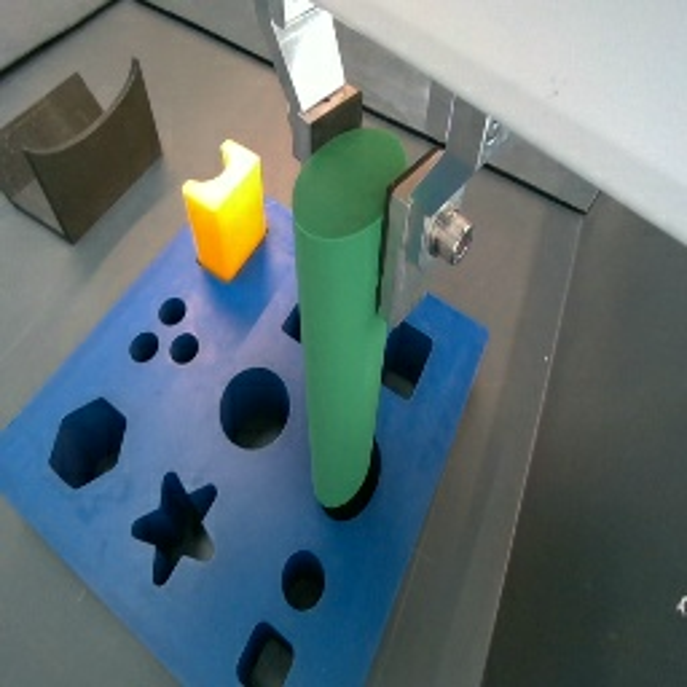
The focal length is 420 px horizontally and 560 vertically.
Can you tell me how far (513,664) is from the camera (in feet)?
0.750

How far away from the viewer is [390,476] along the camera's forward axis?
0.804ft

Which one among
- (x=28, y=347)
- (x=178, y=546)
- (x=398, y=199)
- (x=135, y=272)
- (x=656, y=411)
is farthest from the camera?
(x=135, y=272)

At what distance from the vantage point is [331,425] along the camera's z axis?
0.565ft

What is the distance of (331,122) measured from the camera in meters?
0.131

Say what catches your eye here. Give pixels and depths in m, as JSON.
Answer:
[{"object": "blue board", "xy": [159, 444], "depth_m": 0.248}]

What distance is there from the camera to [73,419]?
0.258m

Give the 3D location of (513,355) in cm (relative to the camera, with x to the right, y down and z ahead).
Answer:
(14.7, 0.6, 34.6)

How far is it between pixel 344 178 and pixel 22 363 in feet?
1.057

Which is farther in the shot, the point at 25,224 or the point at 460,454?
the point at 25,224

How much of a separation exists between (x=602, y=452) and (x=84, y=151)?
0.428 meters

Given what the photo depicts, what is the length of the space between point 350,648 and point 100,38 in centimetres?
61.1

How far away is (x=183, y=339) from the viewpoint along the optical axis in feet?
0.933

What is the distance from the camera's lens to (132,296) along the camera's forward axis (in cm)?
29.4

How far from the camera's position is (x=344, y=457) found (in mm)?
190

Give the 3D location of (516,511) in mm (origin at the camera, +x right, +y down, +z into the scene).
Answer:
(126, 86, 290)

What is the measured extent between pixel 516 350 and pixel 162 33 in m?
0.529

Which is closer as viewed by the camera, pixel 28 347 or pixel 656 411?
pixel 656 411
